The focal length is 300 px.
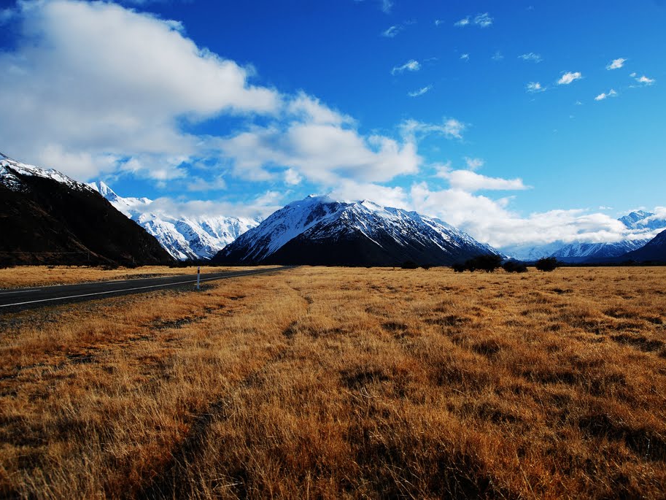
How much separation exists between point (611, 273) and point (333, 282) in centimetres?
3597

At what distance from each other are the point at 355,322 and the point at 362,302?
546cm

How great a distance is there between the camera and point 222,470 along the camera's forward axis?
354 cm

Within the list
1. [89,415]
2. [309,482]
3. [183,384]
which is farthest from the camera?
[183,384]

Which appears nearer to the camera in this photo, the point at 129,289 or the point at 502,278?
the point at 129,289

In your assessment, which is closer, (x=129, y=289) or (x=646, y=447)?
(x=646, y=447)

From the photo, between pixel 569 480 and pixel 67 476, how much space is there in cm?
567

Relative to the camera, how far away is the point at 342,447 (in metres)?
3.78

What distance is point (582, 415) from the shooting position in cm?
433

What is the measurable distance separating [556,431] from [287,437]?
12.1ft

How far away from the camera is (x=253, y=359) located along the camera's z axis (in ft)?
25.0

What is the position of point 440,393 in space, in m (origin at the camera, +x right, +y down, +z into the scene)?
(1.90, 2.54, 5.25)

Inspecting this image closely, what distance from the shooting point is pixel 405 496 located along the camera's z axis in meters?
3.01

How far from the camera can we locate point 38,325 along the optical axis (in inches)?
436

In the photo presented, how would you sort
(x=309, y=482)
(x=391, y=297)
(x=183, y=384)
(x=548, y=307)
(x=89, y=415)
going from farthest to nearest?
(x=391, y=297)
(x=548, y=307)
(x=183, y=384)
(x=89, y=415)
(x=309, y=482)

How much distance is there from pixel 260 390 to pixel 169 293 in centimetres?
1710

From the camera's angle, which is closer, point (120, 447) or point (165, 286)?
point (120, 447)

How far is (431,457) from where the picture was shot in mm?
3481

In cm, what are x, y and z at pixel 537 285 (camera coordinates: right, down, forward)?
(1683, 301, 2400)

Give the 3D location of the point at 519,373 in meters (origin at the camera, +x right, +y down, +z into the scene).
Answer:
(3.87, 2.58, 6.10)

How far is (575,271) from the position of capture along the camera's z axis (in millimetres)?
51442

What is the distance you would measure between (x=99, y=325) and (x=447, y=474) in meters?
12.6

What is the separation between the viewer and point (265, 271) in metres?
56.9
